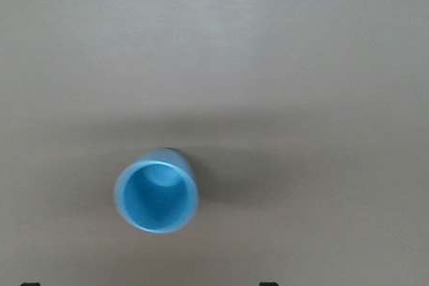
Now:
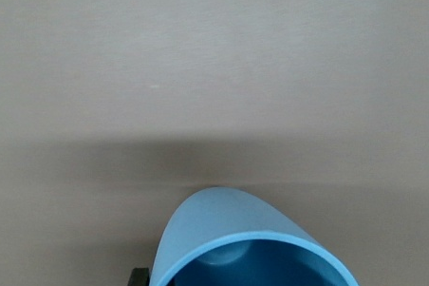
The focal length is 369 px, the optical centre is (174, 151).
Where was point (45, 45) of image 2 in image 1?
[88, 70]
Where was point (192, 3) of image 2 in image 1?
[161, 47]
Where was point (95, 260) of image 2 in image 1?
[118, 181]
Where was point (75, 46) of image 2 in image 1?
[103, 70]
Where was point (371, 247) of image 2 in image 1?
[261, 168]
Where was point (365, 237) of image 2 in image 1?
[257, 163]
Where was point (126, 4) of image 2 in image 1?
[128, 49]
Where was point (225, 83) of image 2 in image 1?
[180, 86]
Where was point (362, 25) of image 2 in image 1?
[247, 55]
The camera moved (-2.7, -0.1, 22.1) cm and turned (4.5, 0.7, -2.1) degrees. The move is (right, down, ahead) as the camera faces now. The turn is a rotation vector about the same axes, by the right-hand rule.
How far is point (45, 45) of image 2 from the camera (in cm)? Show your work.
Match in image 1: (88, 70)
Lens distortion: small
Corrected for the turn = (88, 70) rotated by (-4.5, -0.7, 2.1) degrees = (87, 97)
Parallax in y = 97 - 45 = 52 px
Pixels from centre = 97 - 151 = -54 px
Depth = (focal length × move down - pixels from centre × move ahead) / parallax = (369 × (-0.1) - (-54) × 22.1) / 52 = (-36.9 - (-1193.4)) / 52 = 1156.5 / 52 = 22.2 cm
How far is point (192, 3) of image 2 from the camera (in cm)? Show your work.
Match in image 1: (161, 47)
Lens distortion: small
Corrected for the turn = (161, 47) rotated by (-4.5, -0.7, 2.1) degrees = (160, 77)
Parallax in y = 77 - 3 = 74 px
Pixels from centre = 77 - 151 = -74 px
Depth = (focal length × move down - pixels from centre × move ahead) / parallax = (369 × (-0.1) - (-74) × 22.1) / 74 = (-36.9 - (-1635.4)) / 74 = 1598.5 / 74 = 21.6 cm
